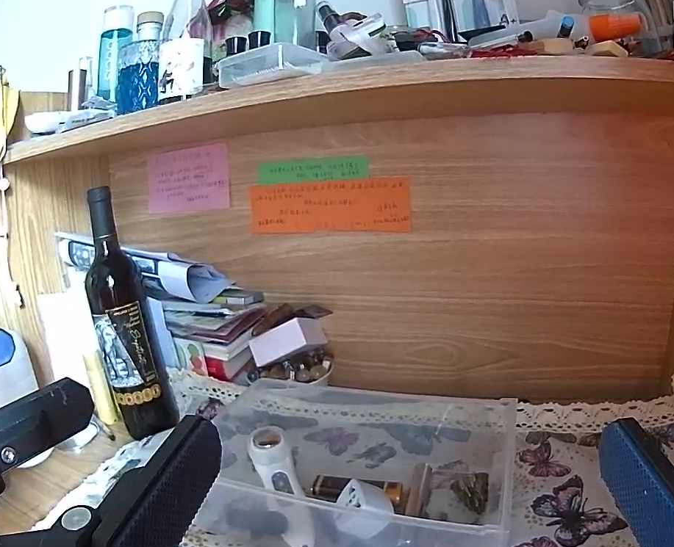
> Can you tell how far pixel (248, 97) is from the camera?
12.1 in
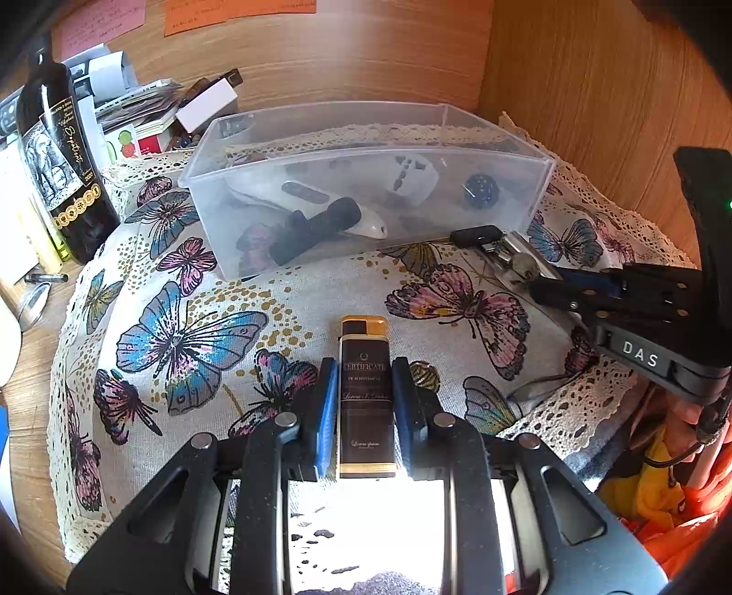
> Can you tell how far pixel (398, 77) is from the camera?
13.6 in
